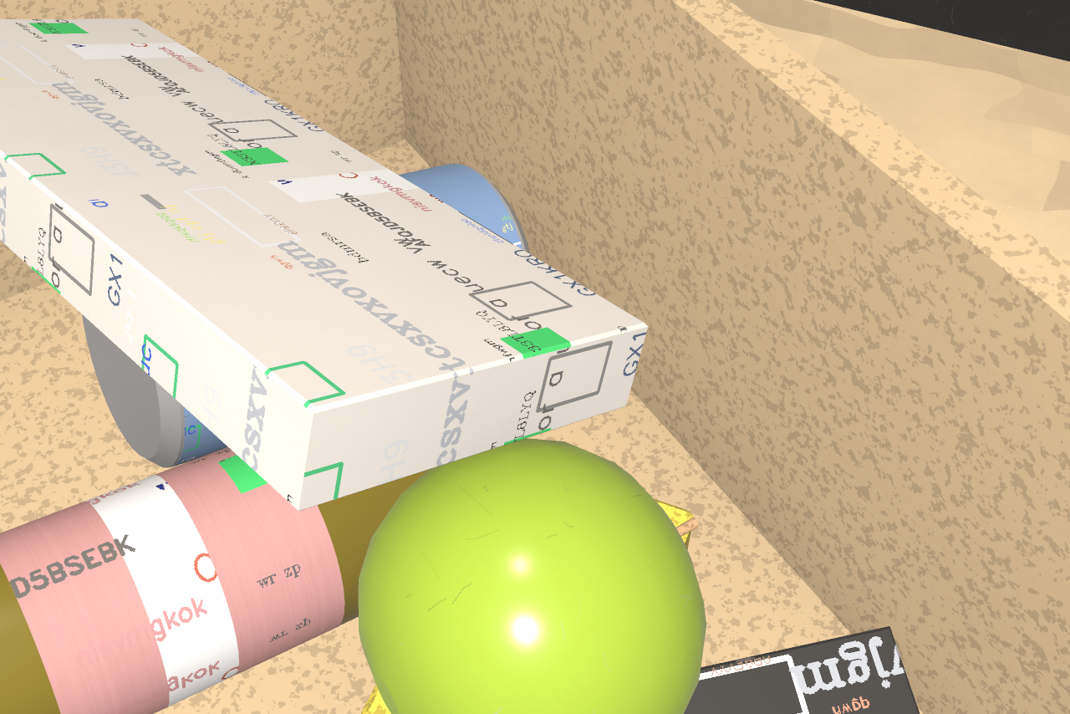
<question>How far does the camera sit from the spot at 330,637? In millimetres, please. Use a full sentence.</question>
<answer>Seen from the camera, the spot at 330,637 lies at a depth of 408 millimetres.</answer>
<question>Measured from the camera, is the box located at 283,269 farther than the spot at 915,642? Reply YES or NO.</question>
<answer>NO</answer>
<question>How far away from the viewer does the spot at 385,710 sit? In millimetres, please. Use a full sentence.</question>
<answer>In camera coordinates, the spot at 385,710 has a depth of 350 millimetres.</answer>
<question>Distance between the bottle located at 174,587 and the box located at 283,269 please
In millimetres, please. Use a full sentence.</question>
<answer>The distance of the bottle located at 174,587 from the box located at 283,269 is about 92 millimetres.</answer>
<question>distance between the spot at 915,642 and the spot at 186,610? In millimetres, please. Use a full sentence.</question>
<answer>Measured point to point, the spot at 915,642 and the spot at 186,610 are 210 millimetres apart.</answer>
